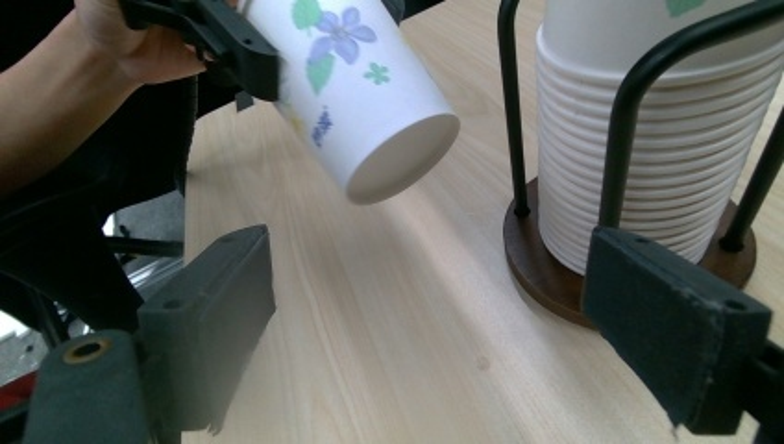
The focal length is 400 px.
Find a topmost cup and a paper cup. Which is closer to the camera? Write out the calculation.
Topmost cup: at (600, 32), depth ≈ 11.2 cm
Paper cup: at (363, 106), depth ≈ 13.7 cm
Depths: 11.2 < 13.7
Answer: topmost cup
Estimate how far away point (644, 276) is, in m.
0.075
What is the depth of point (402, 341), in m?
0.202
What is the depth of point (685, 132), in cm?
12.1
